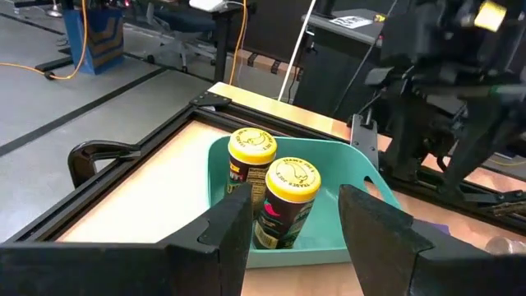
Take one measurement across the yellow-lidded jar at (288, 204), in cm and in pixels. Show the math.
True span: about 4.3 cm
Edge pixels: (264, 200), (309, 209)
Apparent span = sqrt((309 - 264)^2 + (209 - 200)^2) = 46 px
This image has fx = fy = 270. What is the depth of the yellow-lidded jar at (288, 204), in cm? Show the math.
Depth = focal length * true span / apparent span = 270 * 4.3 / 46 = 25.2 cm
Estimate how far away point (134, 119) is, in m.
1.858
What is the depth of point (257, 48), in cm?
294.3
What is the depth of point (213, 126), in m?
0.471
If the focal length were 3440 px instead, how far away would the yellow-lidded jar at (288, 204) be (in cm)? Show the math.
Depth = focal length * true span / apparent span = 3440 * 4.3 / 46 = 321.6 cm
